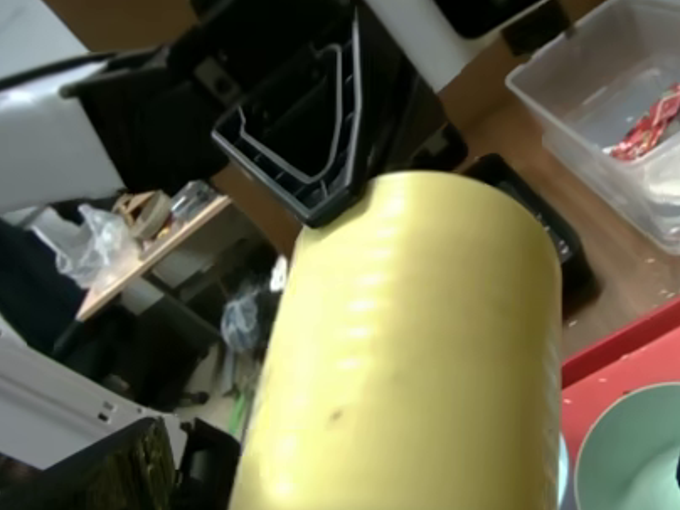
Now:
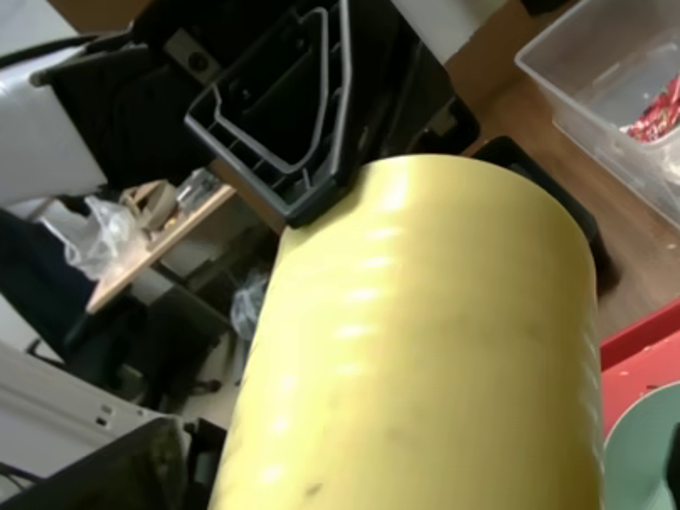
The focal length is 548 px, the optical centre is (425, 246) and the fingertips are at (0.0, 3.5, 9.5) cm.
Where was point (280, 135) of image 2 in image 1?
[298, 151]
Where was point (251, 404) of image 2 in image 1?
[279, 361]
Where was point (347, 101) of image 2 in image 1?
[358, 124]
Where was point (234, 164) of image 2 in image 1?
[258, 174]
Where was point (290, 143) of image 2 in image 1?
[308, 158]
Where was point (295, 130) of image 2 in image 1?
[312, 147]
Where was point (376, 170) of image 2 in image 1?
[380, 183]
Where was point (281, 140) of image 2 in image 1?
[300, 155]
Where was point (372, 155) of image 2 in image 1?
[378, 170]
